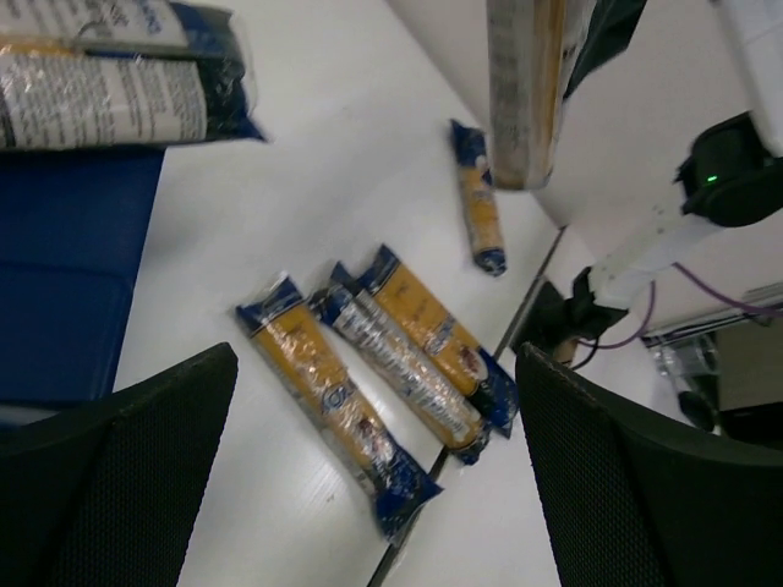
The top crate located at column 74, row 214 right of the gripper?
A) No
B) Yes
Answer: A
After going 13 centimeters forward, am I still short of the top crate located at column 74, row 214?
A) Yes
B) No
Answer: B
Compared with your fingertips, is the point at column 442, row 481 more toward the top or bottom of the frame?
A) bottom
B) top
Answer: A
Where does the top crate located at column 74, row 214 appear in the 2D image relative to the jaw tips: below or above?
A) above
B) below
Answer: A
